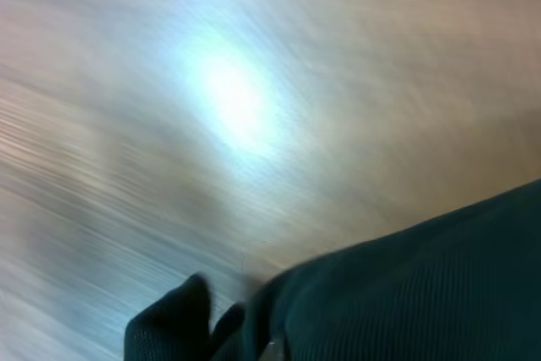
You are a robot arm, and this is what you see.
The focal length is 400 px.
**Question:** Hey, is the black fabric at [512, 316] within 18 centimetres of your fingertips right now? Write 1 for yes and 0 for no.
**Answer:** 1

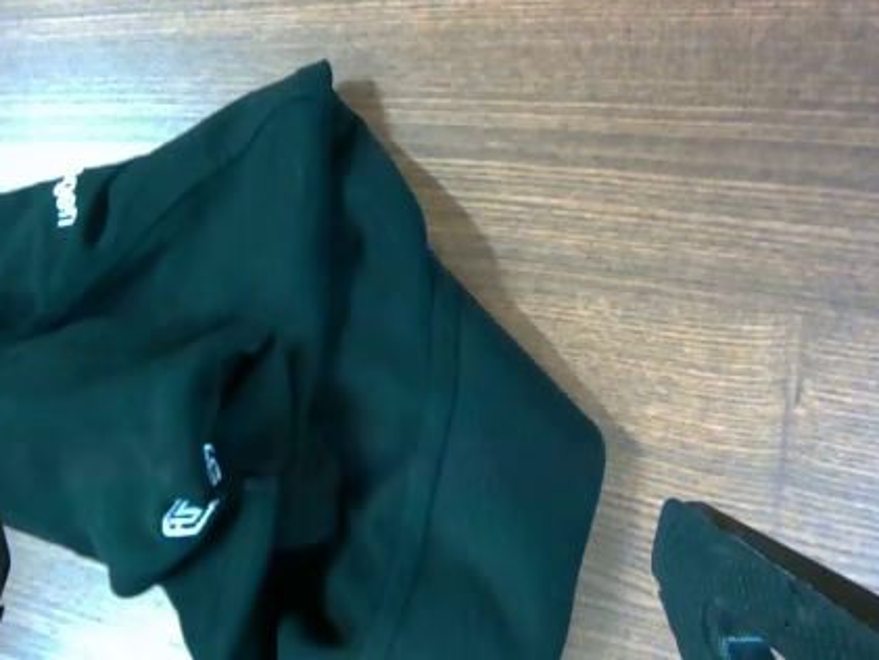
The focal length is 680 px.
**Question:** Hey, is the black garment at [259, 422] within 30 centimetres of your fingertips right now? Write 1 for yes and 0 for no.
**Answer:** 1

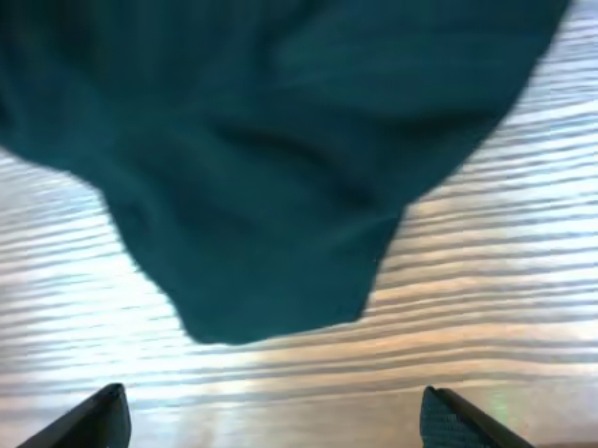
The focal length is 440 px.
**Question:** Hey, is the black fabric at [259, 120] within 4 centimetres of your fingertips right now? Write 1 for yes and 0 for no.
**Answer:** 0

